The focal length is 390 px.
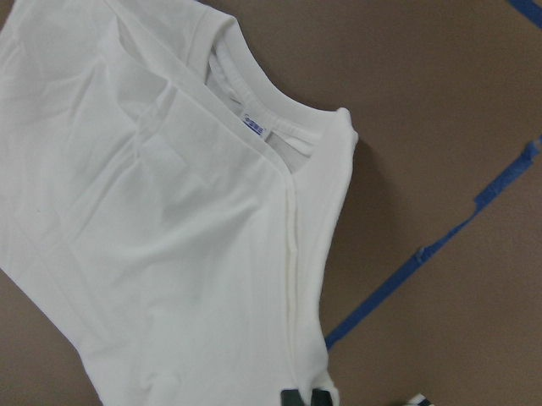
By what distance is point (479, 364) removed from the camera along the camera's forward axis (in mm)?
305

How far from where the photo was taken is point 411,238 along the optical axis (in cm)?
30.7

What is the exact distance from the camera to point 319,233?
238 mm

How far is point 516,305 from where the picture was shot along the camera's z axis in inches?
11.50

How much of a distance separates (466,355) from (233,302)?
19.2 centimetres

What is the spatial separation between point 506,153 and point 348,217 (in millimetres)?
122

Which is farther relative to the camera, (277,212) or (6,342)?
(6,342)

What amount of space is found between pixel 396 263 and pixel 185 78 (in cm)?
23.7

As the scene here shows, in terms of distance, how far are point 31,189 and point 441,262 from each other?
0.40 metres

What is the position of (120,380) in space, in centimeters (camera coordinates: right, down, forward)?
(-15.0, 17.8, 38.9)

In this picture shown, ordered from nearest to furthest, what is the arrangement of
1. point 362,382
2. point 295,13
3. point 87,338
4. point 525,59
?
point 525,59
point 295,13
point 362,382
point 87,338

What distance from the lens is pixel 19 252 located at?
42.1 centimetres

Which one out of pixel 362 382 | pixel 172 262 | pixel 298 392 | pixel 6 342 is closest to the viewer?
pixel 298 392

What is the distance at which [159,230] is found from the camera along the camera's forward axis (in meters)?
0.37

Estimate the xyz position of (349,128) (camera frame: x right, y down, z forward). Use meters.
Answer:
(0.057, -0.054, 0.290)

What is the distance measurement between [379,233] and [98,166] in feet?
0.88

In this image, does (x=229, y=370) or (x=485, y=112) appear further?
(x=229, y=370)

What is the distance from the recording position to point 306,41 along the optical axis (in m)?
0.31

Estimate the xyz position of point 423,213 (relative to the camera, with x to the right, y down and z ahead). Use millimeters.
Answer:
(116, 9, 302)

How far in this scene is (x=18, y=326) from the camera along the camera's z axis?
0.44m

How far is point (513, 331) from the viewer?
0.29 metres

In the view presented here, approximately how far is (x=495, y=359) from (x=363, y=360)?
0.330 feet

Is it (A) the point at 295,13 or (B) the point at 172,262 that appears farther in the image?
(B) the point at 172,262
